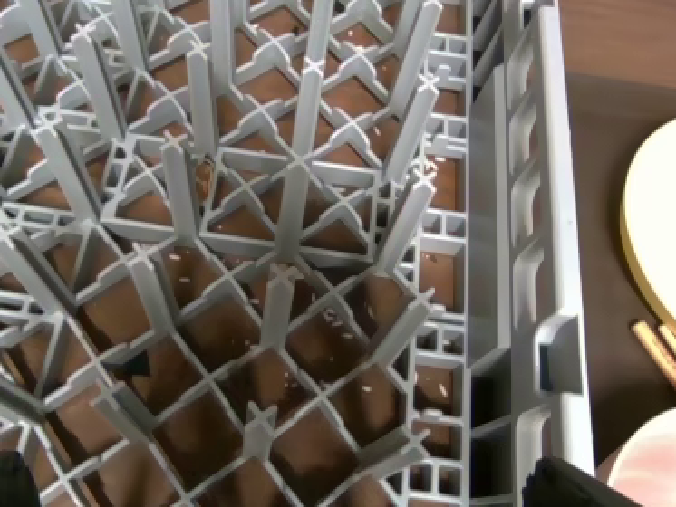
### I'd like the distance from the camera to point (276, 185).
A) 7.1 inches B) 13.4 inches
B) 13.4 inches

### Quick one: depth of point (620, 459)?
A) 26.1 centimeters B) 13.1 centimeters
A) 26.1 centimeters

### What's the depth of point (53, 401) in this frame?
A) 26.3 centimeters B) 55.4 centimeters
A) 26.3 centimeters

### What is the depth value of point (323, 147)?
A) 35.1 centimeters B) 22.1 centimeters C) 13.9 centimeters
A) 35.1 centimeters

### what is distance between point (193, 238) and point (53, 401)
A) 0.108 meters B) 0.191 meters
A) 0.108 meters

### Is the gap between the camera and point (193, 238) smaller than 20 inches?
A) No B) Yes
B) Yes

